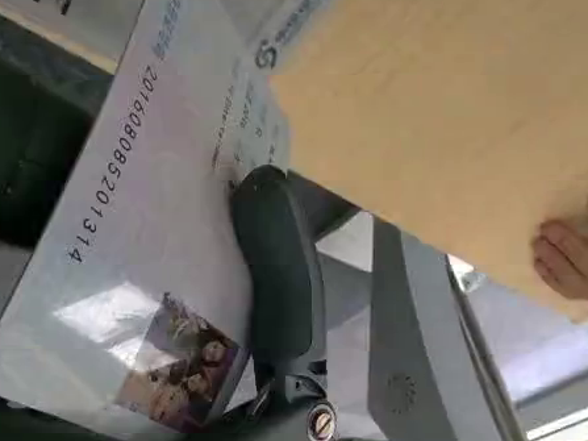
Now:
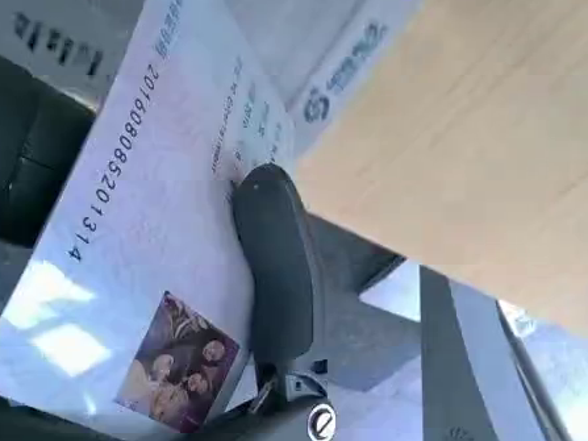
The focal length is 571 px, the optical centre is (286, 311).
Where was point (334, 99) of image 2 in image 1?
[282, 50]
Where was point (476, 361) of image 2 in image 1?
[422, 312]
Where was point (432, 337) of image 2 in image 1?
[380, 288]
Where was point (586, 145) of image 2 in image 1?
[510, 105]
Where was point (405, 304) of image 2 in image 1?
[357, 253]
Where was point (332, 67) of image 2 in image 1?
[280, 20]
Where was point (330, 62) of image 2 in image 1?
[279, 14]
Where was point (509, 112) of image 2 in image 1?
[442, 71]
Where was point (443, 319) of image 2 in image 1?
[393, 271]
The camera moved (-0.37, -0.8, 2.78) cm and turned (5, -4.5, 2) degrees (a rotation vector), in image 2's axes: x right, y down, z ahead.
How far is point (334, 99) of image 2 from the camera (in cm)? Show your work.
Same point in image 1: (282, 50)
Lens distortion: small
With the camera's turn undone = (282, 50) rotated by (-5, 4.5, -2) degrees = (318, 107)
Parallax in x = 318 − 334 = -16 px
Pixels from centre = 318 − 286 = 32 px
Depth = (focal length × move right − pixels from centre × move ahead) / parallax = (571 × (-0.37) − 32 × 2.78) / (-16) = (-211.27 − 88.96) / (-16) = -300.23 / (-16) = 18.8 cm
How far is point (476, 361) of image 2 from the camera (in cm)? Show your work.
Same point in image 1: (422, 312)
Lens distortion: small
With the camera's turn undone = (422, 312) rotated by (-5, 4.5, -2) degrees = (472, 357)
Parallax in x = 472 − 476 = -4 px, too small to triangulate
Estimated depth ≈ 131.3 cm
